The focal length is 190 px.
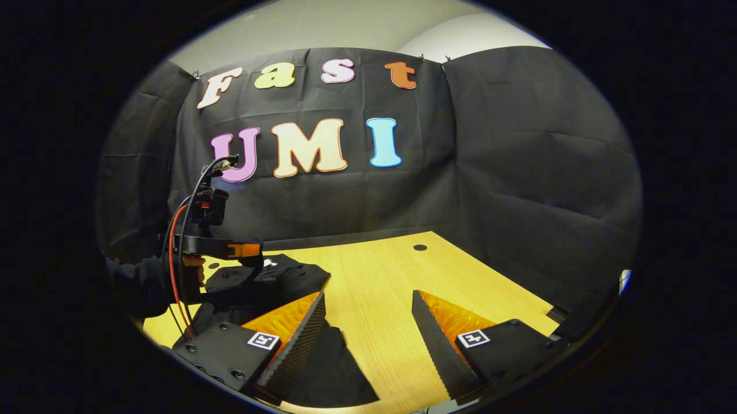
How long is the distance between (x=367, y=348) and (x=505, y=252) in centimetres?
90.6

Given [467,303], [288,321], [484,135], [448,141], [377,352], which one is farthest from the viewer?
[448,141]

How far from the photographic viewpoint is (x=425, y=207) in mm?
1048

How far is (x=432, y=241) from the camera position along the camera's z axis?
0.774m

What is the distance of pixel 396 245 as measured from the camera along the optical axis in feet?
2.443

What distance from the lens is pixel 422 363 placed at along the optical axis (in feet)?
0.740

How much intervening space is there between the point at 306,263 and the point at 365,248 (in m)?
0.237

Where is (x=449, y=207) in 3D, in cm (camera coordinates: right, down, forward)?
(51.7, -12.4, 107.9)

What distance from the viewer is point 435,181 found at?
1.027 meters

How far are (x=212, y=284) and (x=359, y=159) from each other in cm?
87.8

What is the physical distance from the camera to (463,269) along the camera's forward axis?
1.730 ft

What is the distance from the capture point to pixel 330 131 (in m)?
0.838

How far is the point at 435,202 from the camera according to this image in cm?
105.0

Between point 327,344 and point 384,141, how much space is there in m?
0.991

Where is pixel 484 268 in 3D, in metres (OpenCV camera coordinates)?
(0.388, 0.159, 0.514)

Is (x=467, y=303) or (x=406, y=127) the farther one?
(x=406, y=127)

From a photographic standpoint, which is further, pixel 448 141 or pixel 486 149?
pixel 448 141

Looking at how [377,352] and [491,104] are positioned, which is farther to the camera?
[491,104]

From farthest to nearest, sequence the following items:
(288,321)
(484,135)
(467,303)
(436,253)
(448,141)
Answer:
(448,141)
(484,135)
(436,253)
(467,303)
(288,321)

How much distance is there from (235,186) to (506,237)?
4.689ft

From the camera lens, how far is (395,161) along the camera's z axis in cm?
94.3

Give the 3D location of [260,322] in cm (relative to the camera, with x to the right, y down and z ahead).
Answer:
(-6.3, 6.8, 8.7)

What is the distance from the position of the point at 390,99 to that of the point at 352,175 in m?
0.571
